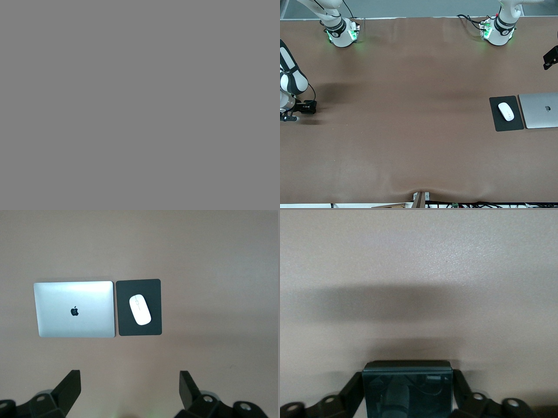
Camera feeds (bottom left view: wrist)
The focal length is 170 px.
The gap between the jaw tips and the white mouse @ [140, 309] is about 44.4 cm.
